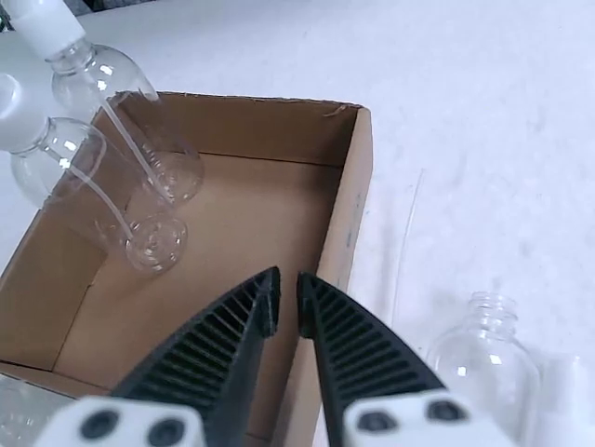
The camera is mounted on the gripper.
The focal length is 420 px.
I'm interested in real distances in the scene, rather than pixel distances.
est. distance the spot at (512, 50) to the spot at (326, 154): 19.8 centimeters
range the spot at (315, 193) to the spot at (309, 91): 11.5 centimeters
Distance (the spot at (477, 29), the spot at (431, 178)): 16.9 centimeters
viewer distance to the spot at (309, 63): 38.5 centimeters
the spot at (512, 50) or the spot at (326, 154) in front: the spot at (326, 154)
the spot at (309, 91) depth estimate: 36.6 centimeters
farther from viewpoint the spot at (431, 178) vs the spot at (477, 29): the spot at (477, 29)
